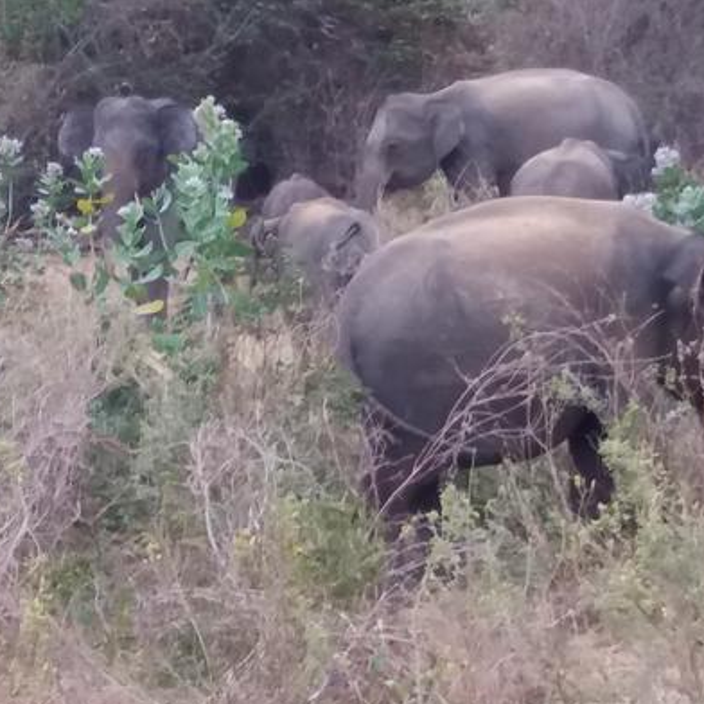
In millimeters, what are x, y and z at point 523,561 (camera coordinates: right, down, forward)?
(521, 636, 13015)

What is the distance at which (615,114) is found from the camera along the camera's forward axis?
106 feet

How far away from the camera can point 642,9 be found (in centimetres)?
3979

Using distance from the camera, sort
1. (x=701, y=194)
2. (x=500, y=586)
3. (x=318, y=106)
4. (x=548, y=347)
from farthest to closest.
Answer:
(x=318, y=106) > (x=701, y=194) > (x=548, y=347) > (x=500, y=586)

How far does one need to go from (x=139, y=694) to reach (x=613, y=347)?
280 cm

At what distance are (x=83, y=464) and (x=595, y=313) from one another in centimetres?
184

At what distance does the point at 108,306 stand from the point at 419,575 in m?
2.12

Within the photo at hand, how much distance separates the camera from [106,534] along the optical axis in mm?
13518

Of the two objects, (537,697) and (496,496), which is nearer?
(537,697)

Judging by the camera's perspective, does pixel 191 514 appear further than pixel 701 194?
No

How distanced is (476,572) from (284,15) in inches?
938

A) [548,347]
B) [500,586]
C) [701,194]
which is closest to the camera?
[500,586]

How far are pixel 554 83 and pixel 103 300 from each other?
57.4ft

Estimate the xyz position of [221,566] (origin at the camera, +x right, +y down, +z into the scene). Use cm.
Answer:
(-35, 58, 1162)

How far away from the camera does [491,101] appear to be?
32.0m

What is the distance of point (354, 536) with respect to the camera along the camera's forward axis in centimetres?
1283

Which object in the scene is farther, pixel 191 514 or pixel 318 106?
pixel 318 106

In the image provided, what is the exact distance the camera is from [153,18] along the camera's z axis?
3568cm

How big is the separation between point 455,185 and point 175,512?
18.7 m

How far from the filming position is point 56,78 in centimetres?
3532

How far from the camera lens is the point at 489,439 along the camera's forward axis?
13.7 meters

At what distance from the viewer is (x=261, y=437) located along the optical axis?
42.8 feet

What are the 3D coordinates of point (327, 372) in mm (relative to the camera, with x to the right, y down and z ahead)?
(-83, 71, 14608)
